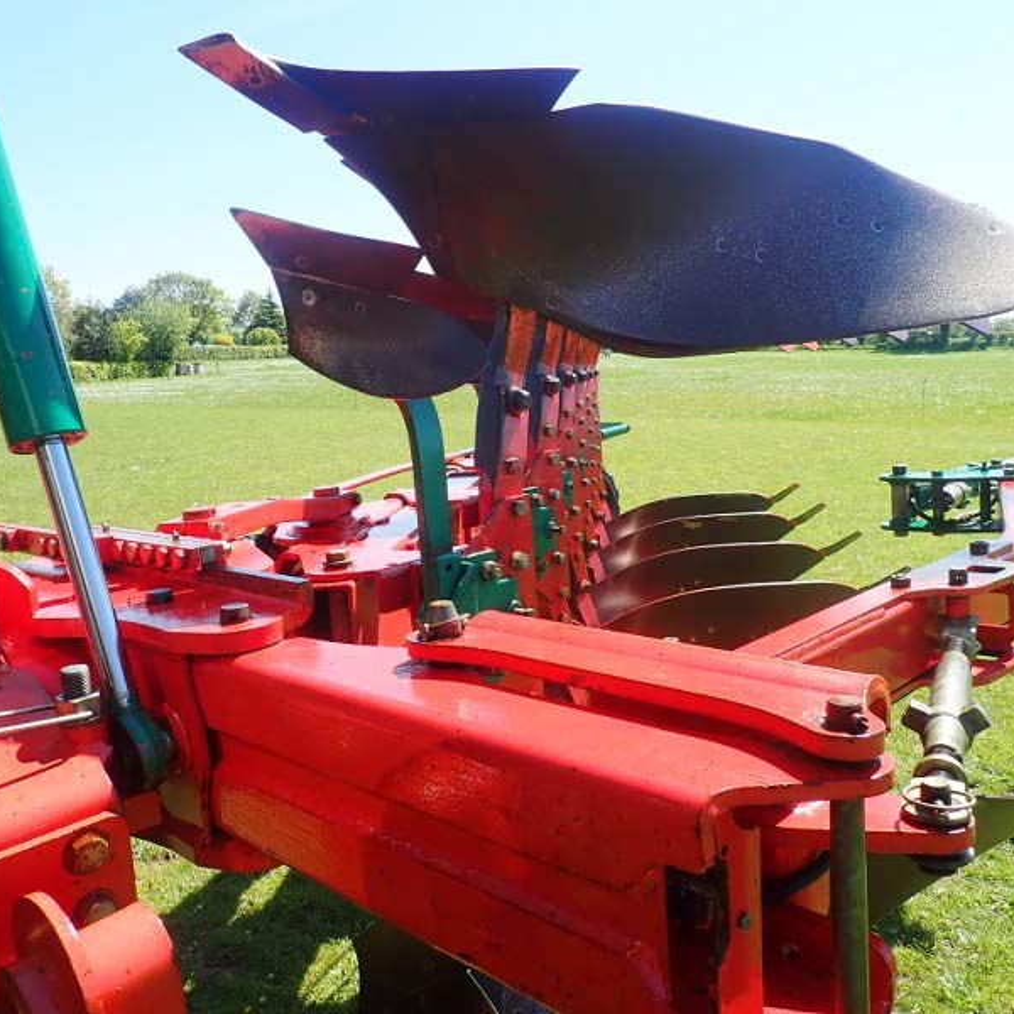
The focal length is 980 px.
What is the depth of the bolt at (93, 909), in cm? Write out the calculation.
Edges: (74, 917), (114, 896)
Physical size: about 4.6 cm
Size in the image = sqrt((114 - 74)^2 + (917 - 896)^2) = 45 px
Depth = focal length * physical size / size in the image = 980 * 4.6 / 45 = 100.2 cm
